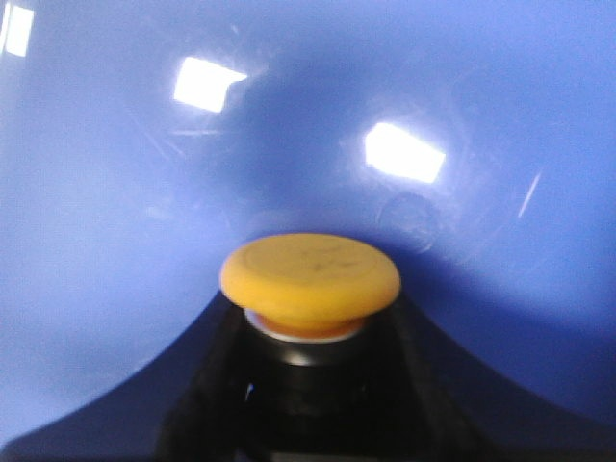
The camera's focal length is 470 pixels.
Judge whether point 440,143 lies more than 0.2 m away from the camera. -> No.
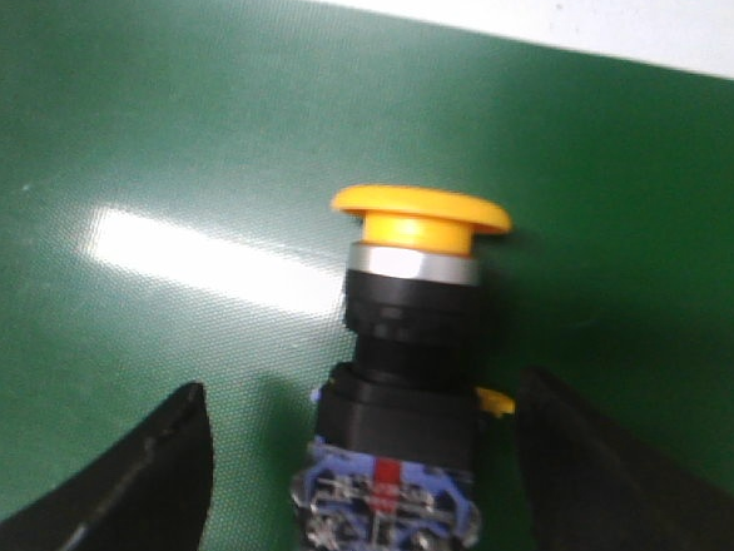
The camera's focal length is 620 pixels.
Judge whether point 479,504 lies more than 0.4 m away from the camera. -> No.
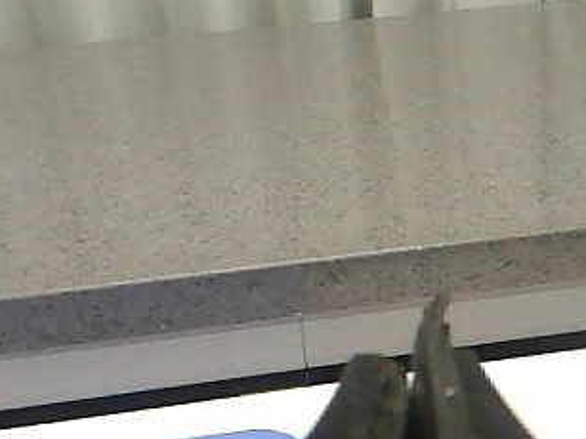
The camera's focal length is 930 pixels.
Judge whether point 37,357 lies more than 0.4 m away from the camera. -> Yes.
